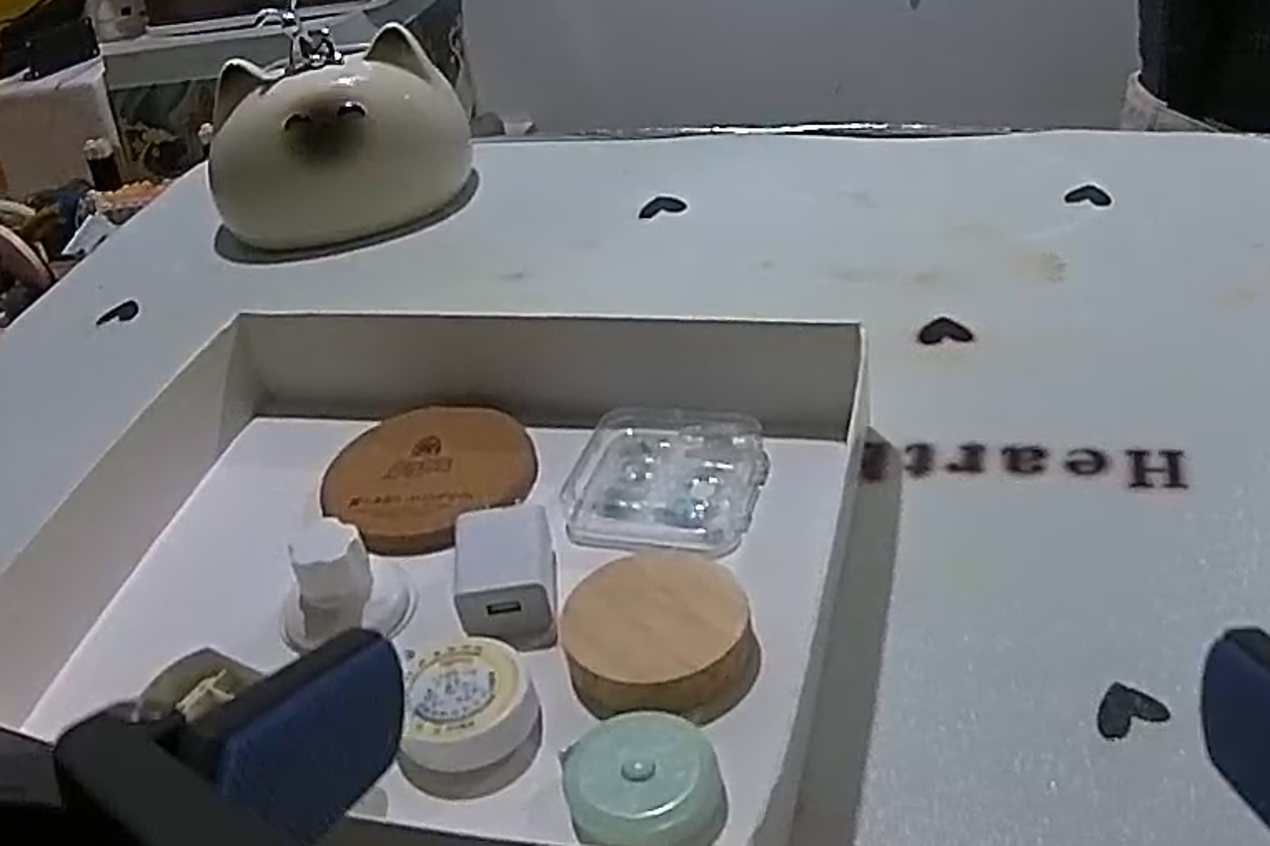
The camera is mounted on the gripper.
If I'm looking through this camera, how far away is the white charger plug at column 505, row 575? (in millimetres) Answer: Around 437 mm.
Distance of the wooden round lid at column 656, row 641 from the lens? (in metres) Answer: Maybe 0.412 m.
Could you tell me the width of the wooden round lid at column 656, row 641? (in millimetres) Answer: I'd estimate 71 mm.
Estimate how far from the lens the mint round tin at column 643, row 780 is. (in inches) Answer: Maybe 14.4 in.
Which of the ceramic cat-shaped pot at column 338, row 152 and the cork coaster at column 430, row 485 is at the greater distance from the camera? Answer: The ceramic cat-shaped pot lies farther out.
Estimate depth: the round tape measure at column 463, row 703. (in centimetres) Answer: It's 39.0 cm away.
